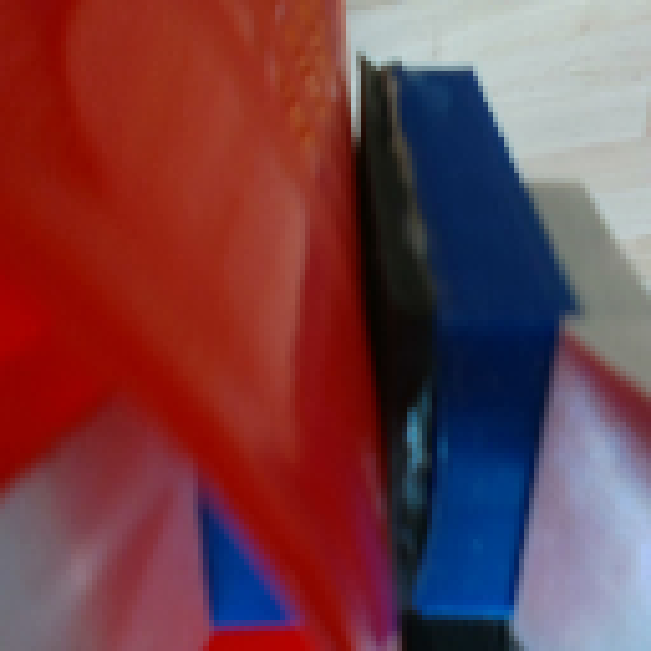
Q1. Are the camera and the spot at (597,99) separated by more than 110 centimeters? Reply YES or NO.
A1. NO

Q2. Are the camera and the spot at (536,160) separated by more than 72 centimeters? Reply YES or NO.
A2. NO

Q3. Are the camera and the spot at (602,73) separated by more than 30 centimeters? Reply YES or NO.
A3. YES

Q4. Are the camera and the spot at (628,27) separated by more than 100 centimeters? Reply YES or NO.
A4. NO

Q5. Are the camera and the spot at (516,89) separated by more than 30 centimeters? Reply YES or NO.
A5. YES

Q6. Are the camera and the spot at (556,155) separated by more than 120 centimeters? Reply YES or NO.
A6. NO

